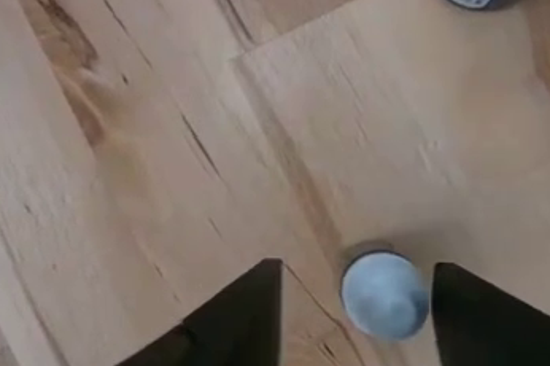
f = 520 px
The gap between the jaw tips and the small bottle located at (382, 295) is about 13 mm.
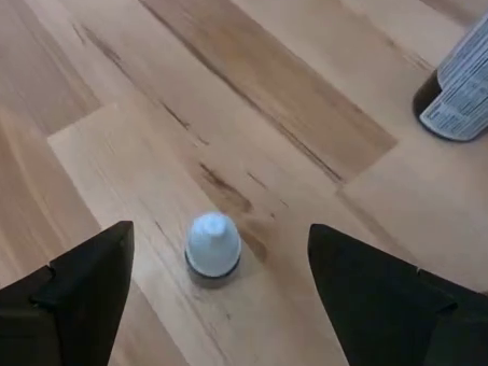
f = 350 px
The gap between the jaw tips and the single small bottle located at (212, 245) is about 13 mm.
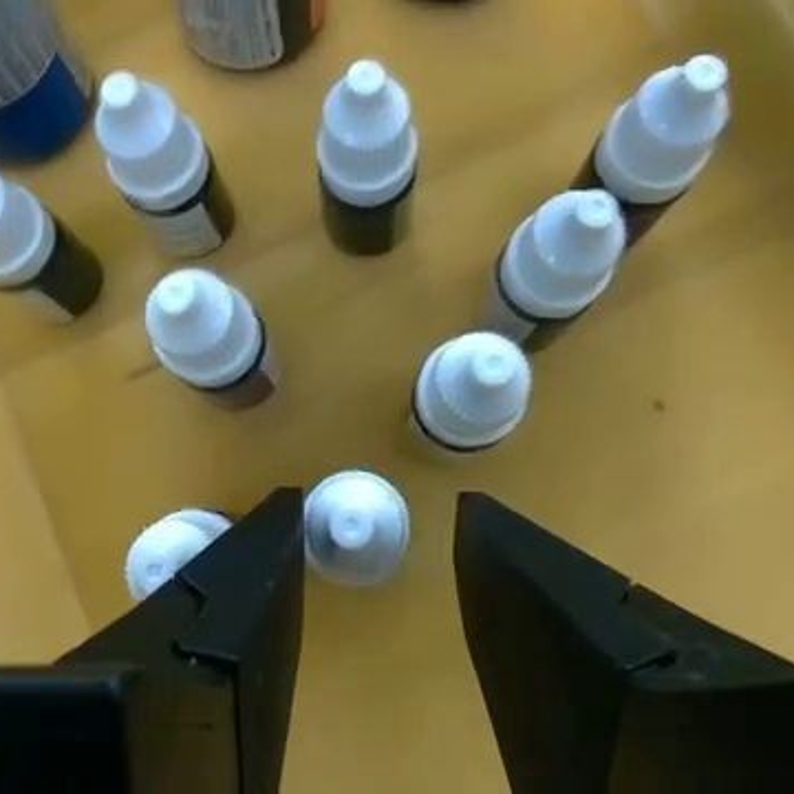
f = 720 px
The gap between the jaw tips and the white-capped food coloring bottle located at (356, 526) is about 7 mm.
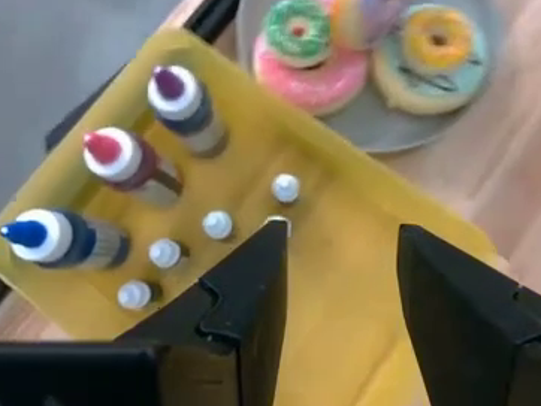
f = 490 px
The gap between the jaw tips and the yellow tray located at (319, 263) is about 236 mm.
